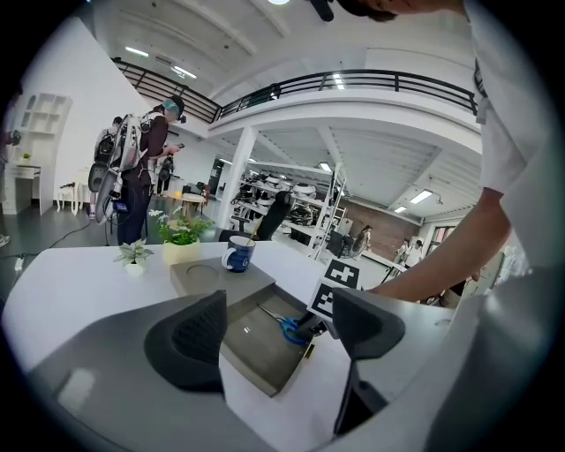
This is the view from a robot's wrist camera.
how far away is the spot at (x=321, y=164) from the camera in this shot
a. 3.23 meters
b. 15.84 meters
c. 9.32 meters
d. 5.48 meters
a
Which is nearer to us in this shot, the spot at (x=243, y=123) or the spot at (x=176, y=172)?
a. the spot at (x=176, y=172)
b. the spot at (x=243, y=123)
b
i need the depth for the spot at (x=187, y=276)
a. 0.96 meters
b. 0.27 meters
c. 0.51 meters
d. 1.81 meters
b
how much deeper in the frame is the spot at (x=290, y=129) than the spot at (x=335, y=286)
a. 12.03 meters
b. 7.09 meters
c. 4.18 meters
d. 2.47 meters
d
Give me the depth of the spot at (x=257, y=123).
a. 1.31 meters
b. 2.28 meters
b
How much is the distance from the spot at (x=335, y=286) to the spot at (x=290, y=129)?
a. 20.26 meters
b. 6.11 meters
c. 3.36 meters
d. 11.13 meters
c
